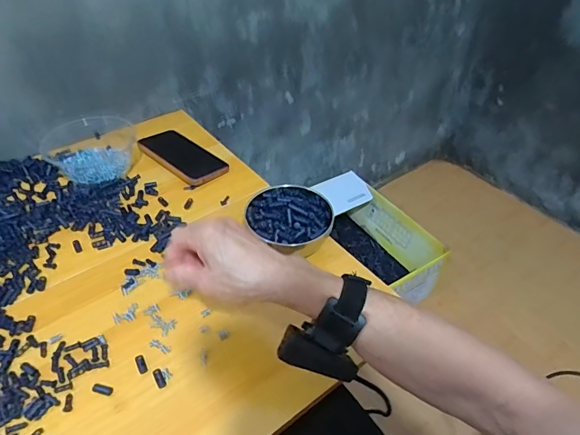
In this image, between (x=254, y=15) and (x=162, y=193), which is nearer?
(x=162, y=193)

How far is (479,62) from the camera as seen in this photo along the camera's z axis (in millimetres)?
1325

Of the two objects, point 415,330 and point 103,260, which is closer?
point 415,330

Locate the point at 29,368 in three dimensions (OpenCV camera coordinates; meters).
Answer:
(-0.263, 0.152, 0.416)

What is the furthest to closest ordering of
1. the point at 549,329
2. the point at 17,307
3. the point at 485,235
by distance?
the point at 485,235 > the point at 549,329 > the point at 17,307

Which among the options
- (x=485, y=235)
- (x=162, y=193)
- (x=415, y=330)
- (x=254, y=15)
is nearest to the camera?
(x=415, y=330)

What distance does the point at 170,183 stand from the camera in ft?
2.106

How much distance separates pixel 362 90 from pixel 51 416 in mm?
1016

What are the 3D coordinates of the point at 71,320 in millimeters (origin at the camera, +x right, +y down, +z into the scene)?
(-244, 115, 458)

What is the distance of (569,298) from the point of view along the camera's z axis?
124.1 cm

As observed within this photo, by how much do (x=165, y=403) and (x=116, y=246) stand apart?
229mm

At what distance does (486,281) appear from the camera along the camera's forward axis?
1.323 metres

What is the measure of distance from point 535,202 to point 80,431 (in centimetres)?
147.1

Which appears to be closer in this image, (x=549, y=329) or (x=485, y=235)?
(x=549, y=329)

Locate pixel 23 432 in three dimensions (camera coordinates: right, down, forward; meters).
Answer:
(-0.241, 0.194, 0.373)

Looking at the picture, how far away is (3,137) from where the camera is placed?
2.172 feet

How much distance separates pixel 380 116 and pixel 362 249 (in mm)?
419

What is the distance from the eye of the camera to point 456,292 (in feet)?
3.550

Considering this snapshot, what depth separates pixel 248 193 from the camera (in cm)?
62.3

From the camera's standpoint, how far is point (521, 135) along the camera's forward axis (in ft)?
4.420

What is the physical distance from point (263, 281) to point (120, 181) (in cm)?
39.6

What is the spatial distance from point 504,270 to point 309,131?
2.567 ft

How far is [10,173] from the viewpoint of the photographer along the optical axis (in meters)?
0.643
